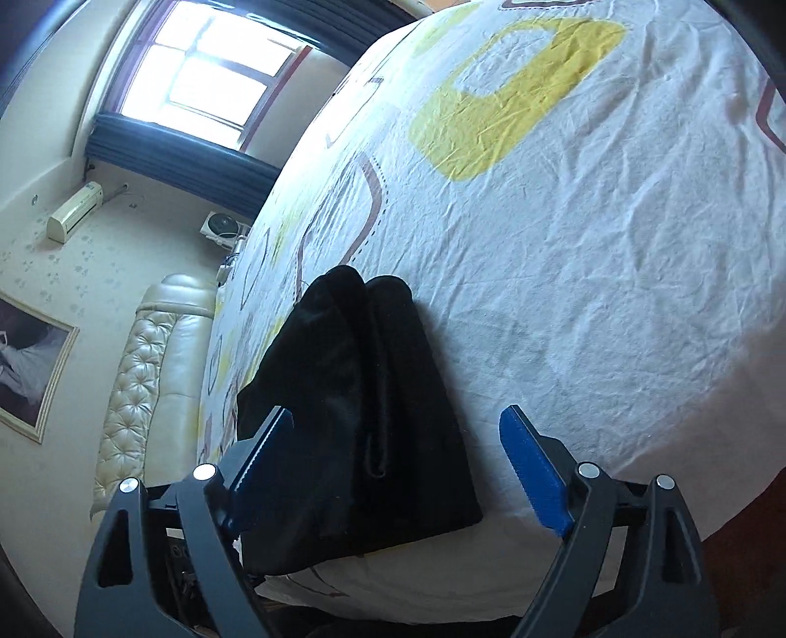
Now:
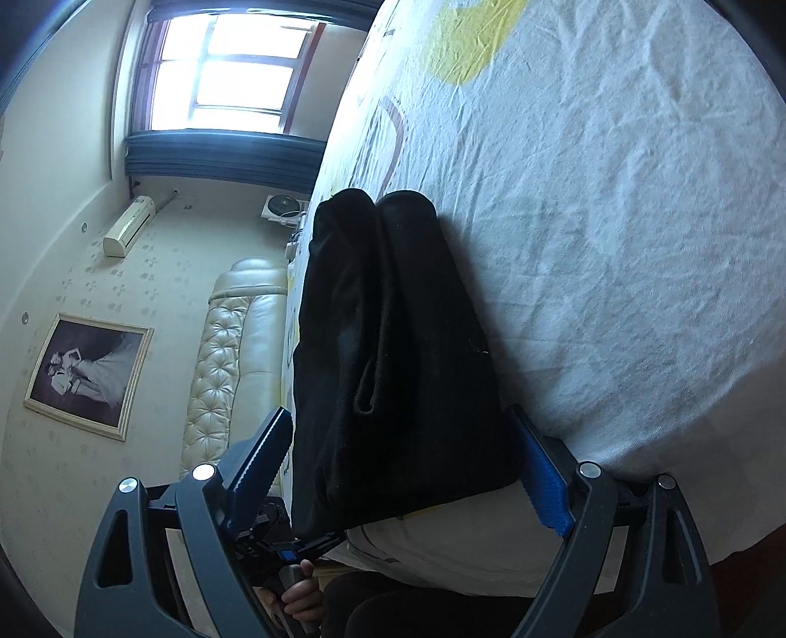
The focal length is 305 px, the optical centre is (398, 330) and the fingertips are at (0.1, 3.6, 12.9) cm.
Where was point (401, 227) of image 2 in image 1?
[391, 314]
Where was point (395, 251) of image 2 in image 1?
[386, 336]
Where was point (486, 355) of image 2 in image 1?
[457, 430]
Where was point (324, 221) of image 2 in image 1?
[323, 295]
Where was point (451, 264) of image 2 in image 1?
[429, 352]
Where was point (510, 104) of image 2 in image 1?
[500, 223]
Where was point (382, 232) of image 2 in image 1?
[375, 317]
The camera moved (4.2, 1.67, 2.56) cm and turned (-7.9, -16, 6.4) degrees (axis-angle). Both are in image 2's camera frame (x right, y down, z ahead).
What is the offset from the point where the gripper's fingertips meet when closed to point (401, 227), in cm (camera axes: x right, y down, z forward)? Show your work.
In image 1: (391, 314)
Lens distortion: small
With the camera's turn undone = (391, 314) rotated by (7.9, 16, -6.4) degrees = (474, 266)
Shift in x = 474 - 401 = 73 px
Pixels from centre = 474 - 398 = 76 px
Depth = (focal length * move right - pixels from centre * move ahead) / shift = (305 * 4.2 - 76 * 2.56) / 73 = (1281 - 194.56) / 73 = 1086.44 / 73 = 14.9 cm
Right of the camera: about 0.1 cm
Down from the camera: about -5.2 cm
Offset = (right, down, depth) - fingertips = (0.1, -5.2, 14.9) - (0.1, 3.6, 12.9) = (0.0, -8.8, 2.0) cm
Would the fingertips close on that exact spot? no
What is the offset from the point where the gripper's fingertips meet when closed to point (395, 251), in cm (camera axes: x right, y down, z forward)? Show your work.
In image 1: (386, 336)
Lens distortion: small
With the camera's turn undone = (386, 336) rotated by (7.9, 16, -6.4) degrees = (471, 290)
Shift in x = 471 - 395 = 76 px
Pixels from centre = 471 - 398 = 73 px
Depth = (focal length * move right - pixels from centre * move ahead) / shift = (305 * 4.2 - 73 * 2.56) / 76 = (1281 - 186.88) / 76 = 1094.12 / 76 = 14.4 cm
Right of the camera = (x - centre x) * depth / focal length = (395 - 398) * 14.4 / 305 = -0.1 cm
Down from the camera = (y - centre y) * depth / focal length = (251 - 330) * 14.4 / 305 = -3.7 cm
Offset = (right, down, depth) - fingertips = (-0.1, -3.7, 14.4) - (0.1, 3.6, 12.9) = (-0.2, -7.3, 1.5) cm
Would the fingertips close on that exact spot? no
